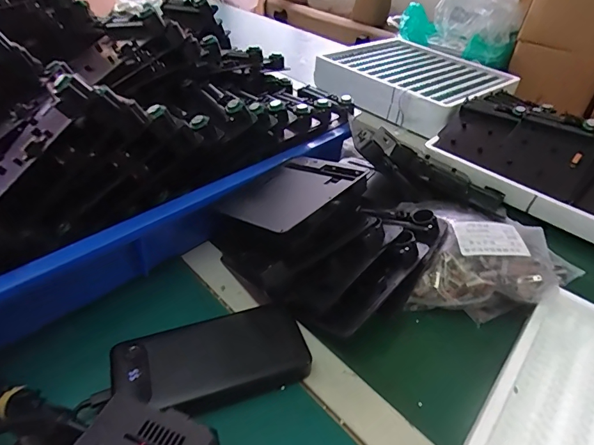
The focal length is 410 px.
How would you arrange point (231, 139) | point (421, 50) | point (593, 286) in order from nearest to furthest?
point (231, 139) < point (593, 286) < point (421, 50)

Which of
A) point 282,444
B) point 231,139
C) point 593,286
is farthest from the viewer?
point 593,286

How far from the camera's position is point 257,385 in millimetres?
324

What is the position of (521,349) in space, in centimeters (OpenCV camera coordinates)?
(19.6, 11.1, 34.8)

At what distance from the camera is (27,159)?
0.323m

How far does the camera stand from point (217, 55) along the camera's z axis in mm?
544

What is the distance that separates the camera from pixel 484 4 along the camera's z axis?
2017mm

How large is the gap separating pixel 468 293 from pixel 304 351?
17.6 centimetres

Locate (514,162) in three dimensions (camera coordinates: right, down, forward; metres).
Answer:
(0.318, -0.087, 0.589)

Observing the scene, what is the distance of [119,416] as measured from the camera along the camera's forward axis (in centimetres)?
24.6

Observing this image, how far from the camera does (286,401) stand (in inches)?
13.00

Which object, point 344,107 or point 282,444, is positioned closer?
point 282,444

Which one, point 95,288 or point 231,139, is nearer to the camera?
point 95,288

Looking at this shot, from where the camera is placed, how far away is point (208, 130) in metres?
0.431

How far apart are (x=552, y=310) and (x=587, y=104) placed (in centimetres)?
180.9

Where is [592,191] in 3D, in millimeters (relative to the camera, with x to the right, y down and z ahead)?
(400, -42, 543)

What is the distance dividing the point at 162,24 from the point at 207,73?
0.240 ft

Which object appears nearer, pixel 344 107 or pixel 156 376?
pixel 156 376

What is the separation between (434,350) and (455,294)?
61mm

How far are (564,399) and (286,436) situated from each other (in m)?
0.231

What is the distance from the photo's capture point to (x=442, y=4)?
206.6 cm

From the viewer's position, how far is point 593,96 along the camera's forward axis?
67.89 inches

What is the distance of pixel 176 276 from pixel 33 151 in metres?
0.172
